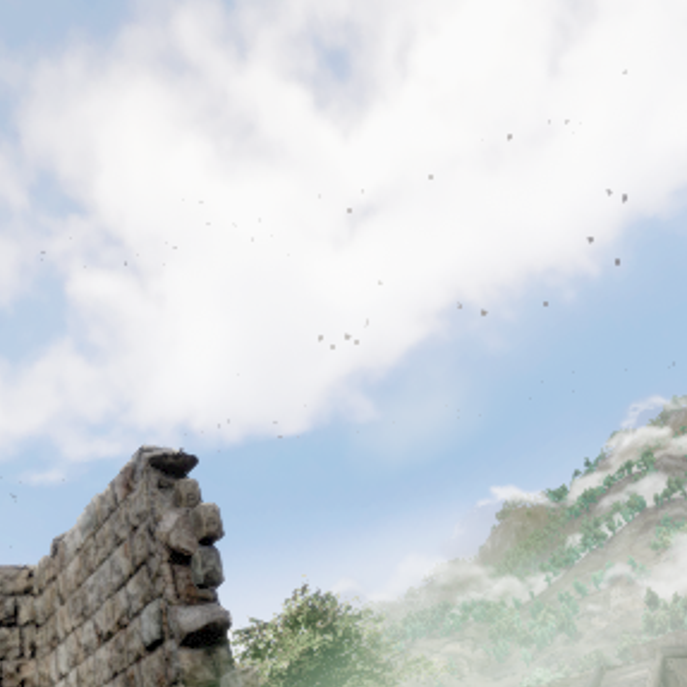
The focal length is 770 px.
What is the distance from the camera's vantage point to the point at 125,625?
7.51 m

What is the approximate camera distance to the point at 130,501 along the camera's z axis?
7.85 m

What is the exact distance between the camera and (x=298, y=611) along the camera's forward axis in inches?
601

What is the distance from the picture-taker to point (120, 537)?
7932 mm

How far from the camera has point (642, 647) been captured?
59.3 meters

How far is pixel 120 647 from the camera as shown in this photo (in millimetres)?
7532

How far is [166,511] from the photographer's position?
24.4ft

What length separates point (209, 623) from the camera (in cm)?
652

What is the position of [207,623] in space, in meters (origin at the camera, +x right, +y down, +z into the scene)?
(-1.19, 2.51, 6.52)

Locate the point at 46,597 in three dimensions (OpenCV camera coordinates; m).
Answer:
(-3.75, 3.33, 9.74)

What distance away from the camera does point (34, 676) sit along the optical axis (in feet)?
30.7
